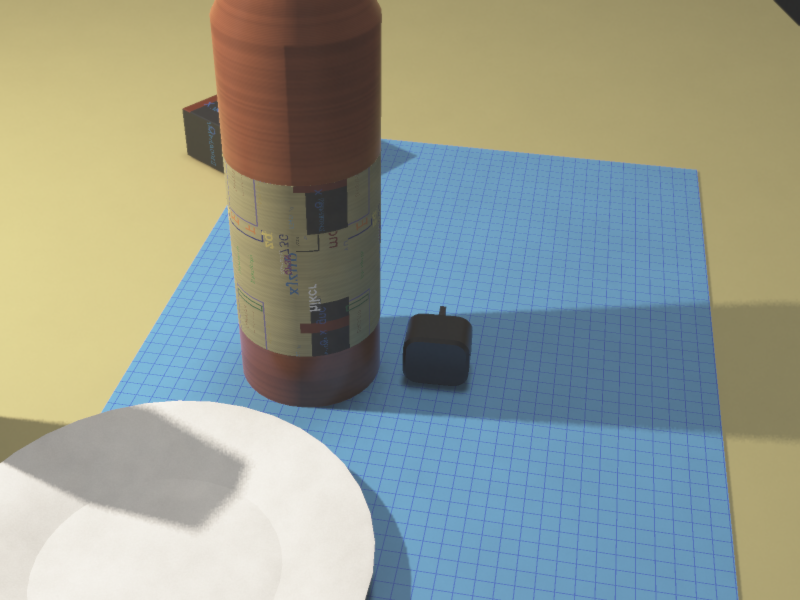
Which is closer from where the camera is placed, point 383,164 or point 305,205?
point 305,205

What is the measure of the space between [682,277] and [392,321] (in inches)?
8.53

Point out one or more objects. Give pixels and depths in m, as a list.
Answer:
- charger [437, 349]: 0.641 m

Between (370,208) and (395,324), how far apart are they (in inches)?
5.63

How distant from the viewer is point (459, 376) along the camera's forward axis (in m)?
0.652

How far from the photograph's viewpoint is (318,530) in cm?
54.9

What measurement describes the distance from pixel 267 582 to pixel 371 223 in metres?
0.202

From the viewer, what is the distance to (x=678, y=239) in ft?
2.628

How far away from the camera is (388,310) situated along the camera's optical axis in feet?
2.371

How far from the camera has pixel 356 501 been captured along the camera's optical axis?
0.555 m

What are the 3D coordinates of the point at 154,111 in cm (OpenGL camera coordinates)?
(-22.5, 17.3, -96.7)

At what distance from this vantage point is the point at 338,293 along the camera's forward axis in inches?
23.52

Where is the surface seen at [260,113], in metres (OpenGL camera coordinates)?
(-0.070, 0.094, -0.529)

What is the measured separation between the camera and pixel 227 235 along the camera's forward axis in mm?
796

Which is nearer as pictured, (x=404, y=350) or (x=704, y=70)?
(x=404, y=350)

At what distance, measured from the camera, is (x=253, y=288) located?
1.974 feet

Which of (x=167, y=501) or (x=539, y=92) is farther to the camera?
(x=539, y=92)

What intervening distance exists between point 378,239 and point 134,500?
199 mm
